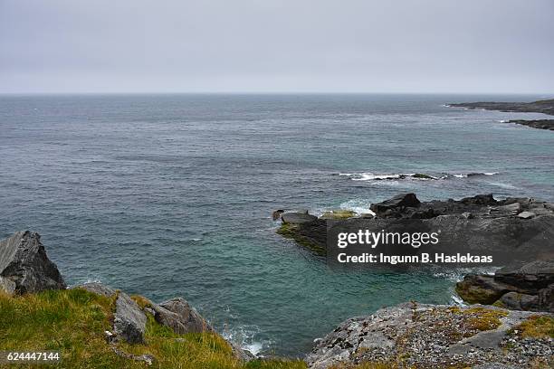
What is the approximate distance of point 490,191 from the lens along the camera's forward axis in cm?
6475

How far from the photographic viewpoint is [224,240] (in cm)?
4725

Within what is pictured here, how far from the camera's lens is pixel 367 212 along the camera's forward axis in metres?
52.9

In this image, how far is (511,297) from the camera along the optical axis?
31.2 metres

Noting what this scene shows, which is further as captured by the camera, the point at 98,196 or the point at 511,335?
the point at 98,196

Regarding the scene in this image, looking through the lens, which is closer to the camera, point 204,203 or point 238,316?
point 238,316

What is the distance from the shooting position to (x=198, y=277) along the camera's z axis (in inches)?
1523

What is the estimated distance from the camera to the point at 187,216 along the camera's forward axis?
55281 mm

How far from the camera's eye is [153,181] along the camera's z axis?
240 feet

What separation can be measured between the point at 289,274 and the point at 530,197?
136ft

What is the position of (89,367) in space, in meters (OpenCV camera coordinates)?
(-5.22, 5.09, 11.17)

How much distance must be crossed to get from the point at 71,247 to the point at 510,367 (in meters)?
43.7

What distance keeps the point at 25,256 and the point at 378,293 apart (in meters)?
28.1

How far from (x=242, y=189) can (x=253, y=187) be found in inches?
89.2

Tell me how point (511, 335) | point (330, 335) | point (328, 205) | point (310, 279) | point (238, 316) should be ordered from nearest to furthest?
1. point (511, 335)
2. point (330, 335)
3. point (238, 316)
4. point (310, 279)
5. point (328, 205)

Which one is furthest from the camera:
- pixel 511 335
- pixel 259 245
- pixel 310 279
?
pixel 259 245

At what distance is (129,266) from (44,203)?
27.3 meters

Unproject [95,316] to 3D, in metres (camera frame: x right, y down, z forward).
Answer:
(-6.20, 4.53, 13.73)

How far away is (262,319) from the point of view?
32.1 metres

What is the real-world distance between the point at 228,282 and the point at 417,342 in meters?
25.2

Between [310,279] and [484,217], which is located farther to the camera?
[484,217]

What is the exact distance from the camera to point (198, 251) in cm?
4428

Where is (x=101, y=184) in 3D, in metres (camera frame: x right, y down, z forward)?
(-30.67, -0.08, 70.44)
